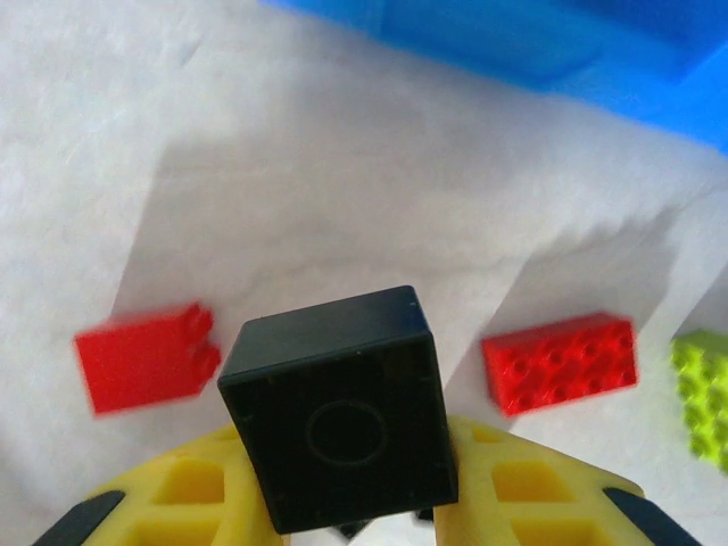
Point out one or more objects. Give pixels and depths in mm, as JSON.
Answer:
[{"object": "red brick", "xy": [146, 358], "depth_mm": 160}, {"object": "table", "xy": [341, 193], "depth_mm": 192}, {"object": "lime brick", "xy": [708, 393], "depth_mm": 204}, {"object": "black brick", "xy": [339, 398], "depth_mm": 66}]

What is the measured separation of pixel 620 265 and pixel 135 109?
8.89 inches

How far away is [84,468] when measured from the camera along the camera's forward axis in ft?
0.64

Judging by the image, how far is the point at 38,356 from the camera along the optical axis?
18.6 cm

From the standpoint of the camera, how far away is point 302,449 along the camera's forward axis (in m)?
0.07

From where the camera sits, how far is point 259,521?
0.06 meters

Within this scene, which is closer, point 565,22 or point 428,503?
point 428,503

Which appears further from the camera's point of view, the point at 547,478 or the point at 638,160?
the point at 638,160

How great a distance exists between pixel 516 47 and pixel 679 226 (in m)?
0.13

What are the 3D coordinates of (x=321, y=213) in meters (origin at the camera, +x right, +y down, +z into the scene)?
(-0.015, -0.026, 0.192)

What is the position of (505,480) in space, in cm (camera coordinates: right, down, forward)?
(2.4, 3.3, 7.0)

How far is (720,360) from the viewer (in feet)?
0.63

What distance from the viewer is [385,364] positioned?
2.55 inches

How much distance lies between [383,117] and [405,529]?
0.632ft

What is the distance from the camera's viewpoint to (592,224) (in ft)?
0.68

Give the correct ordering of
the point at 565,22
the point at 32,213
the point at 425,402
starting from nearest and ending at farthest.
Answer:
1. the point at 425,402
2. the point at 565,22
3. the point at 32,213

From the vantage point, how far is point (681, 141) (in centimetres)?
20.7

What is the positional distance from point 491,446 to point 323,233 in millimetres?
132
